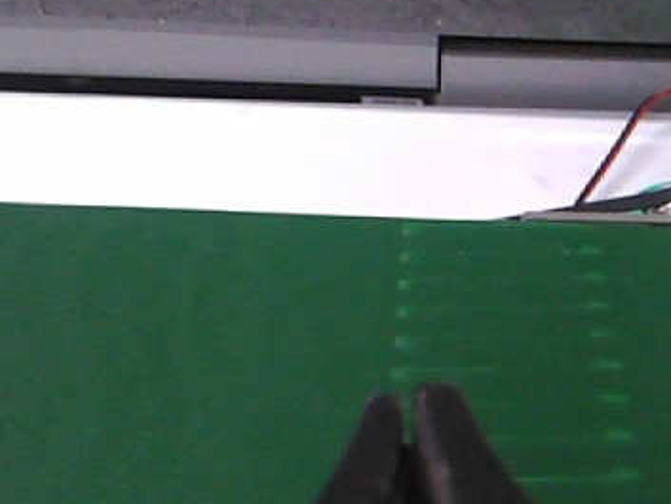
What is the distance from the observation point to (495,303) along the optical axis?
351mm

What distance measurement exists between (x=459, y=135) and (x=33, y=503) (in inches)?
12.91

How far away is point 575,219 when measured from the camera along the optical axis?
15.02 inches

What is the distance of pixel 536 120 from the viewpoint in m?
0.553

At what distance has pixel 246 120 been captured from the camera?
562 millimetres

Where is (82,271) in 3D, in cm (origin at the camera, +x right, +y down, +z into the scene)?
(-9.8, 0.7, 37.5)

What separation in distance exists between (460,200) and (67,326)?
0.748 feet

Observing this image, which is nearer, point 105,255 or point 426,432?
point 426,432

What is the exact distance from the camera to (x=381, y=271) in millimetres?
366

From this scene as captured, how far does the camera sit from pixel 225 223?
1.283 ft

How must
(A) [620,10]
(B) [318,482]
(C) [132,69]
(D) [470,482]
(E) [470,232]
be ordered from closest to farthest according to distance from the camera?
(D) [470,482] → (B) [318,482] → (E) [470,232] → (A) [620,10] → (C) [132,69]

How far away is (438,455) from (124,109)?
51.1cm

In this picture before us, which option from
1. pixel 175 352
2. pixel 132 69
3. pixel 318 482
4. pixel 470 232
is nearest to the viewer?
pixel 318 482

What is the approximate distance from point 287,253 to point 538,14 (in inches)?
9.00

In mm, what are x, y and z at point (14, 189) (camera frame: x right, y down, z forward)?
(-173, -34, 522)

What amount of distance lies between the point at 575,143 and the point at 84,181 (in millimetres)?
277

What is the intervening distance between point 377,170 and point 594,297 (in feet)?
0.652

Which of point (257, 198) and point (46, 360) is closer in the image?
point (46, 360)

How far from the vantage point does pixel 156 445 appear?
31.2 centimetres

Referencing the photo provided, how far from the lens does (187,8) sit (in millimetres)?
531

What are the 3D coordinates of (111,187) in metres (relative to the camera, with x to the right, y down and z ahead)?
(-0.122, -0.036, 0.520)

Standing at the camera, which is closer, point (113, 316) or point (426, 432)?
point (426, 432)

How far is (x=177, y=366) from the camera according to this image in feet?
1.104
